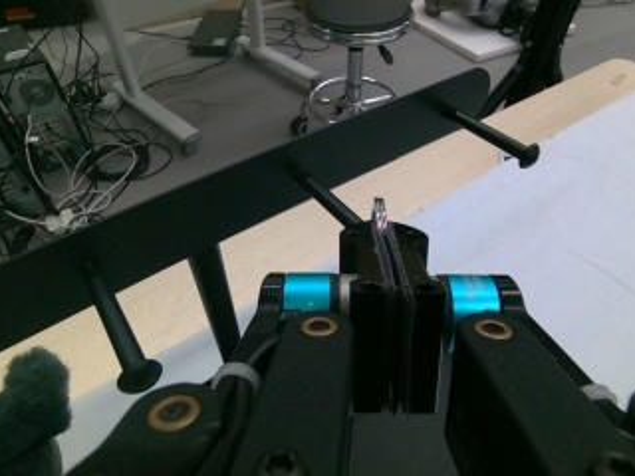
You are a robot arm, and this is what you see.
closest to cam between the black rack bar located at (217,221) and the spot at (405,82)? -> The black rack bar located at (217,221)
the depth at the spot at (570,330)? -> ~30.5 centimeters
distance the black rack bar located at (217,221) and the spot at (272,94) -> ~175.6 centimeters
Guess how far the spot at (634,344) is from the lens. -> ~29.8 centimeters
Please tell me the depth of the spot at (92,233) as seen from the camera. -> ~11.0 centimeters
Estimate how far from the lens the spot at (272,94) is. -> ~178.0 centimeters
